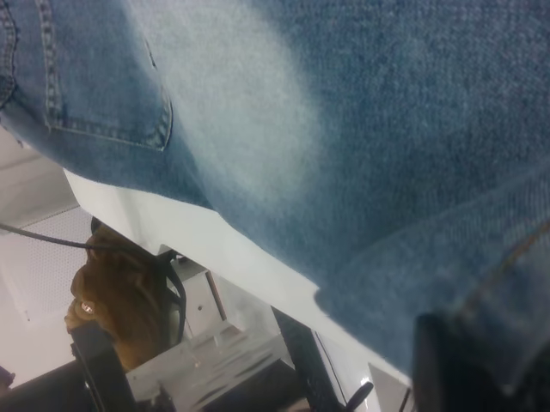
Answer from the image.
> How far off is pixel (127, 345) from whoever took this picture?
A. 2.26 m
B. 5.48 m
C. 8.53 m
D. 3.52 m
A. 2.26 m
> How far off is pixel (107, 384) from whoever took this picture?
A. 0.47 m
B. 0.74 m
A. 0.47 m
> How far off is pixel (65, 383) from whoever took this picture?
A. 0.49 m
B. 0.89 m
A. 0.49 m
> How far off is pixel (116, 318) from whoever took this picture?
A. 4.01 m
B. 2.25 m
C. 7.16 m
B. 2.25 m
